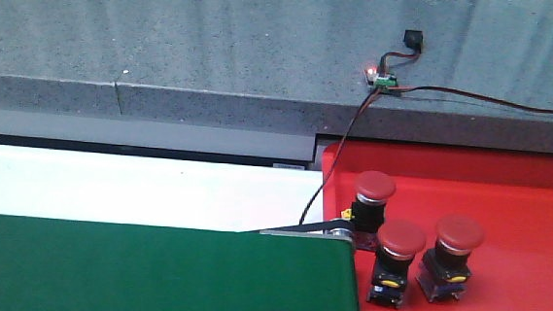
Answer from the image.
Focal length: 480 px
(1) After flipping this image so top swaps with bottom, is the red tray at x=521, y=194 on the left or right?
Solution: Right
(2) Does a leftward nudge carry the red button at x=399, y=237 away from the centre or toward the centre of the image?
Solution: Toward the centre
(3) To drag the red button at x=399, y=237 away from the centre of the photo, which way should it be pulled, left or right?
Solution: Right
